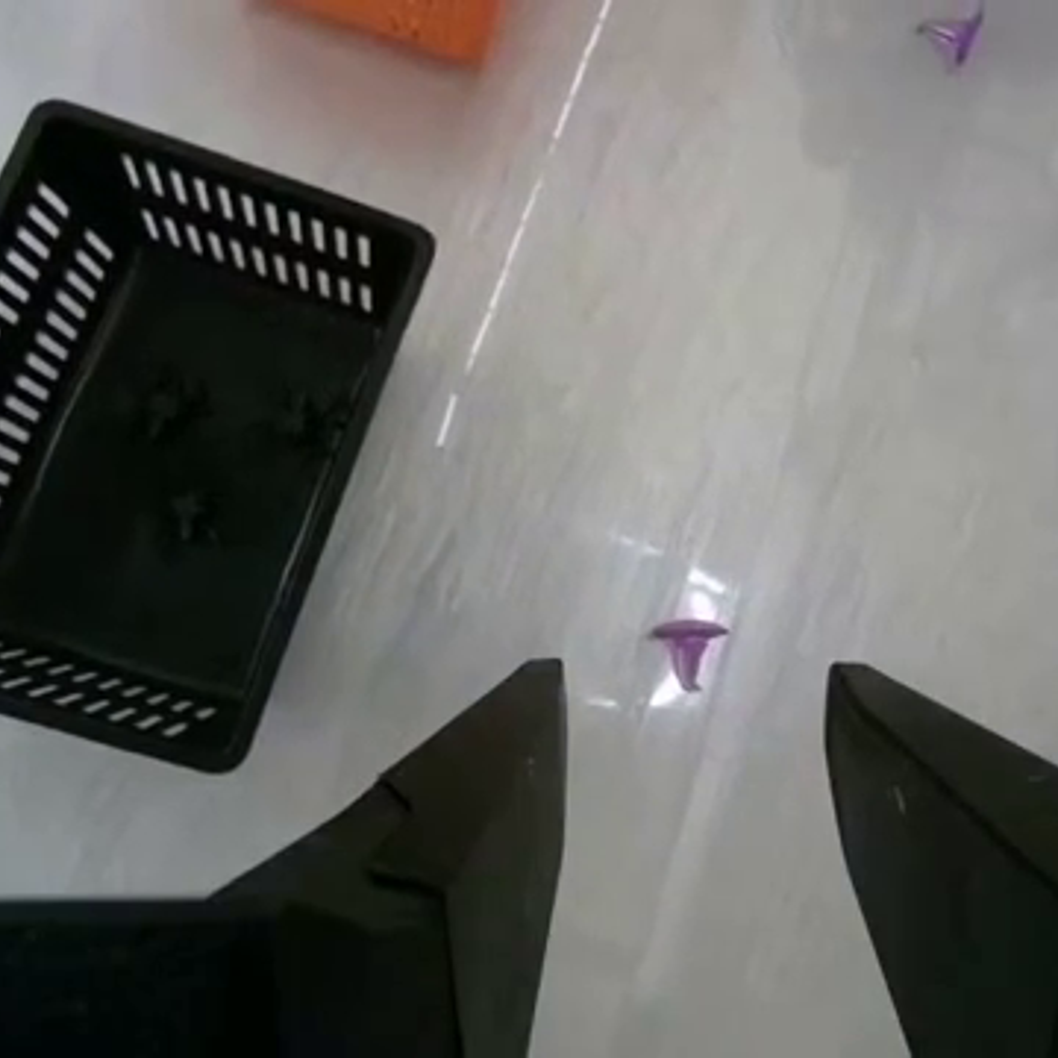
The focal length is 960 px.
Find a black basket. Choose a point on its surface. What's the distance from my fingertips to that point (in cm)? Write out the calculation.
Where the fingertips would meet: pixel (702, 705), depth ≈ 11.0 cm
Black basket: pixel (66, 556), depth ≈ 28.2 cm
Ahead = object depth - fingertip depth = 28.2 - 11.0 = 17.2 cm
Right of the fingertips ≈ -17.3 cm
Down from the fingertips ≈ -1.4 cm
Distance = √(ahead² + right² + down²) = √(17.2² + (-17.3)² + (-1.4)²) = 24.4 cm
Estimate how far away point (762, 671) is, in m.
0.31
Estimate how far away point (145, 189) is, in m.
0.27
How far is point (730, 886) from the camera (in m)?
0.30
